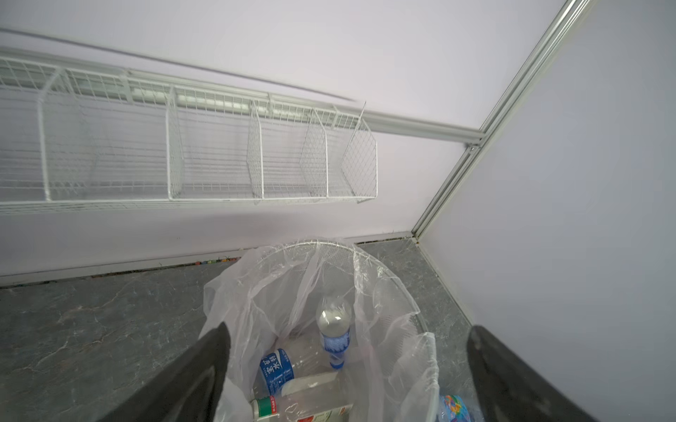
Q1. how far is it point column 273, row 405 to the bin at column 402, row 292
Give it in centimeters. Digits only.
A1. 27.4

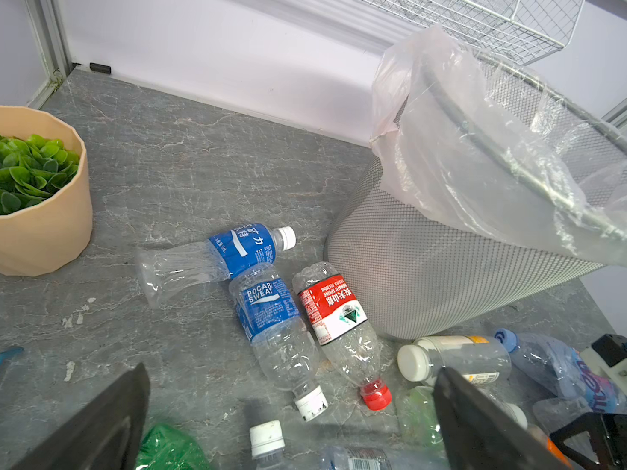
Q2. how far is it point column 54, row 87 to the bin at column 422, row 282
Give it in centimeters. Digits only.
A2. 66.9

